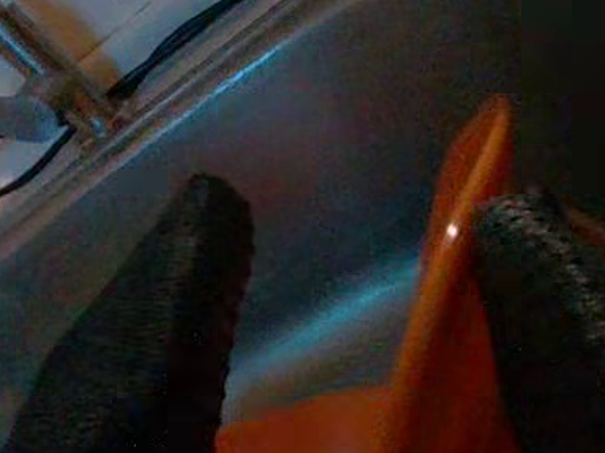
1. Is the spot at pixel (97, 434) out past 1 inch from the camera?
Yes.
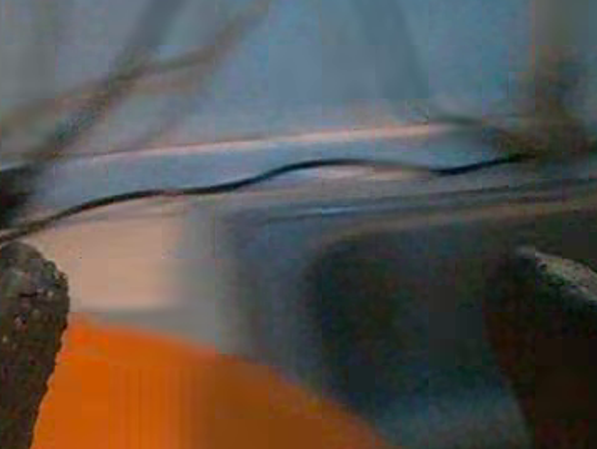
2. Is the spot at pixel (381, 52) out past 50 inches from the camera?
No.
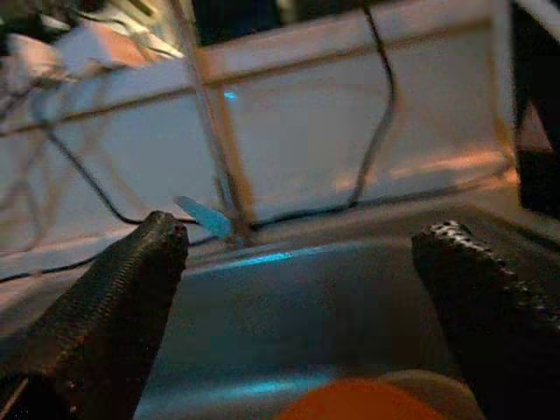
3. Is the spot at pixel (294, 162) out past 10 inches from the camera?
Yes.
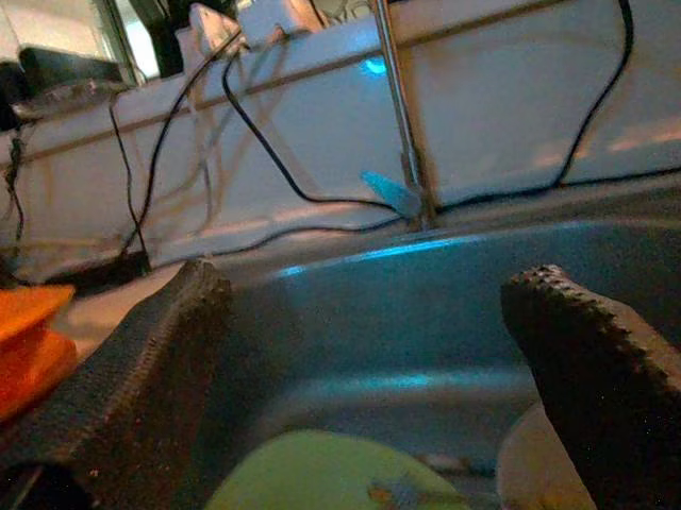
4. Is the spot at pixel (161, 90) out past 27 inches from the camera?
No.
